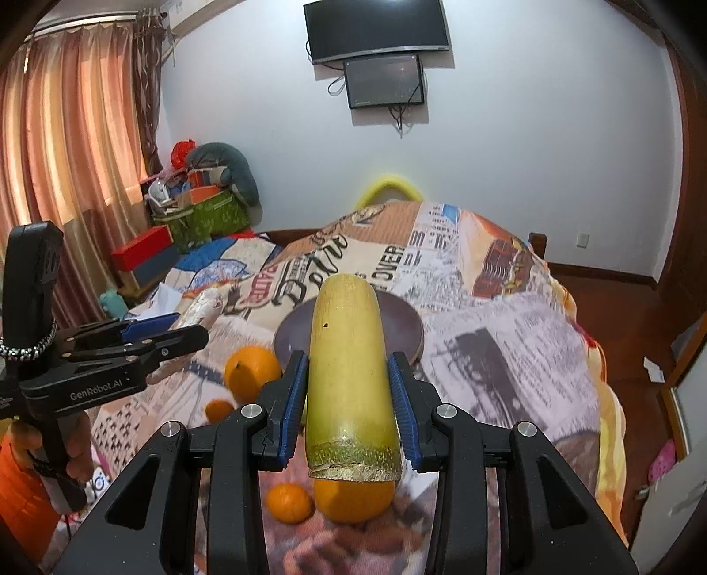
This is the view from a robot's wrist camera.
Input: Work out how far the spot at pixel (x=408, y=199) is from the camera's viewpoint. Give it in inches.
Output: 57.4 in
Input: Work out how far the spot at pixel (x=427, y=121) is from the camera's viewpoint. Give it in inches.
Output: 46.6 in
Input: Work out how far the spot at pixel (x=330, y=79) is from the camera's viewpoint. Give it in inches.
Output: 46.3 in
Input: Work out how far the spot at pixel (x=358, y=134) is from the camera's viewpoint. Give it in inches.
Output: 52.4 in
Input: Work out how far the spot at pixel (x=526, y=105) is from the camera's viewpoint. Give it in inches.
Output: 36.6 in
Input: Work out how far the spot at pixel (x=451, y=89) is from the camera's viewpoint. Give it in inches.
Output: 40.8 in
